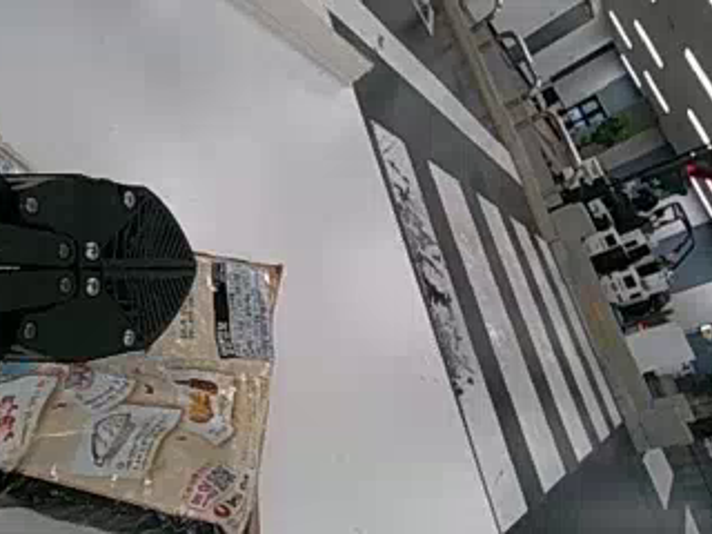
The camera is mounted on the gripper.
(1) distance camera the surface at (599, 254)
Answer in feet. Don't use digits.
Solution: Twenty-eight feet.
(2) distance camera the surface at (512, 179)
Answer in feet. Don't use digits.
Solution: Twenty feet.
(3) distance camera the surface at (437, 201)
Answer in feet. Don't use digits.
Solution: Eleven feet.
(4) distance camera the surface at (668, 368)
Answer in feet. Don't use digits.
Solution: Twenty-five feet.
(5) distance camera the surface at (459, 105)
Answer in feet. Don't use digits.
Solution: Seventeen feet.
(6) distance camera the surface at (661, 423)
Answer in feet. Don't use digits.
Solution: Eighteen feet.
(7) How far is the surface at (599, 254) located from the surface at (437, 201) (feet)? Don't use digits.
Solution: Twenty-one feet.
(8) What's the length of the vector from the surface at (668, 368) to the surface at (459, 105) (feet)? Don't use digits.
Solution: Eighteen feet.
